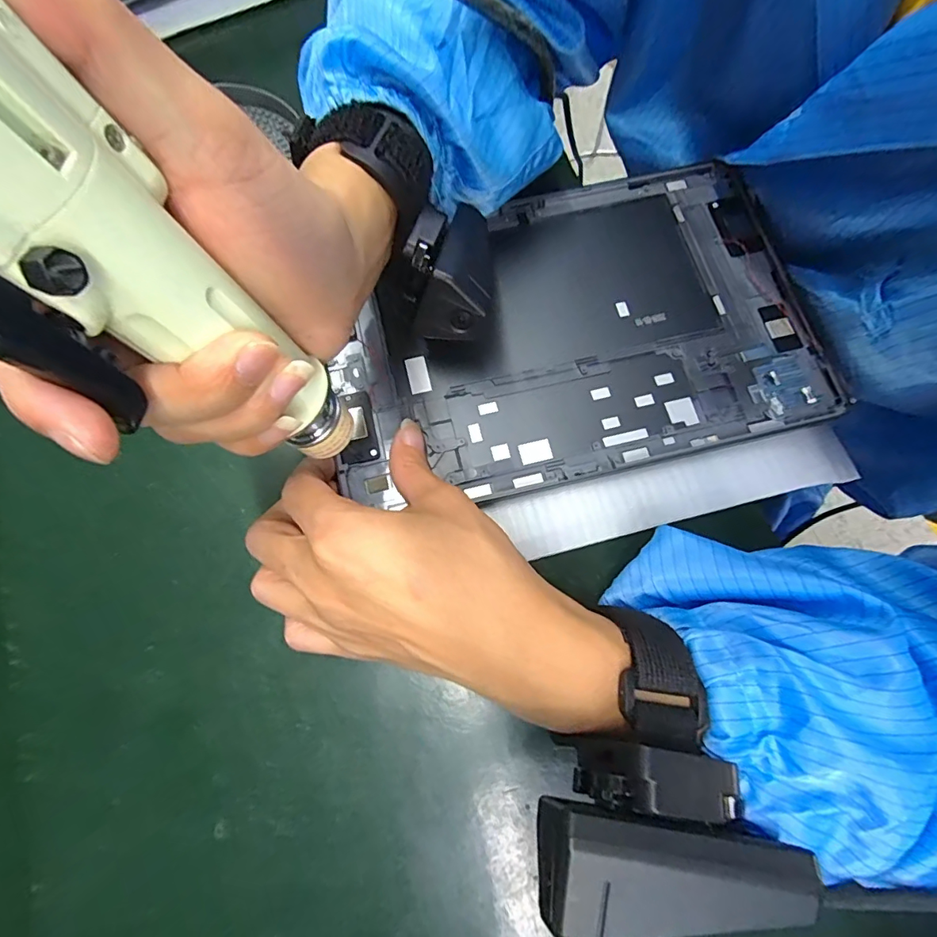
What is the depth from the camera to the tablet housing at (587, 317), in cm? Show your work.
Edges: (336, 472), (828, 363)
Actual size across the line of sight ≈ 26.9 cm
Apparent size = √((828 - 336)² + (472 - 363)²) = 504 px
Focal length ≈ 480 px
Distance = focal length × actual size / apparent size = 480 × 26.9 / 504 = 25.6 cm
